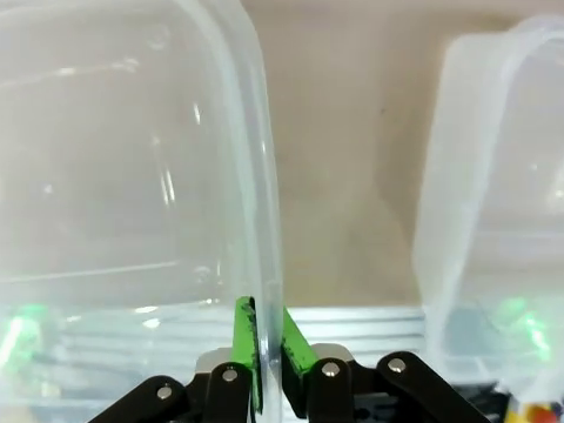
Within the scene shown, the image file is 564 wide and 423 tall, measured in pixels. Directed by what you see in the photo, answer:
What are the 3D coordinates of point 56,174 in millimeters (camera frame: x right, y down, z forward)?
(-135, -23, 233)

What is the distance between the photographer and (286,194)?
0.274 metres

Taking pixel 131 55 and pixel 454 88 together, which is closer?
pixel 131 55

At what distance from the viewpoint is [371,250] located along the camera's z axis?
29.9 centimetres

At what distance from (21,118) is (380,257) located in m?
0.256

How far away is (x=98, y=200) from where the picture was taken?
24.2cm

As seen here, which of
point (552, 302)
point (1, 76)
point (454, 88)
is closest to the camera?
point (1, 76)

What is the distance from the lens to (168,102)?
8.69 inches

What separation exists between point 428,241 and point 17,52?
297mm

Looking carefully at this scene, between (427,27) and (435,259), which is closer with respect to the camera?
(427,27)

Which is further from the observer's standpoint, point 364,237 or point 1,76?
point 364,237

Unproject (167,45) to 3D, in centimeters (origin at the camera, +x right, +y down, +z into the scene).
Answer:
(-5.9, -8.8, 20.8)

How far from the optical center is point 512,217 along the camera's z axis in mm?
291

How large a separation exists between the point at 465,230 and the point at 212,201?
7.18 inches

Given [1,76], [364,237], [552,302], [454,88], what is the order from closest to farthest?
[1,76] < [454,88] < [364,237] < [552,302]

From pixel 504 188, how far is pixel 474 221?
3.3 centimetres

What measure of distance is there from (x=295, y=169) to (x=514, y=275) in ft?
0.680

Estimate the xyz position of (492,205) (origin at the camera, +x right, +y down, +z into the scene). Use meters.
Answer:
(0.153, -0.006, 0.285)

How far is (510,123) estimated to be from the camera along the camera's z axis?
0.838 ft

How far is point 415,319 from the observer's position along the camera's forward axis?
334 mm

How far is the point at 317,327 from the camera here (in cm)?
33.3

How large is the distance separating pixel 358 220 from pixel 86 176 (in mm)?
178

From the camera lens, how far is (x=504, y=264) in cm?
31.1
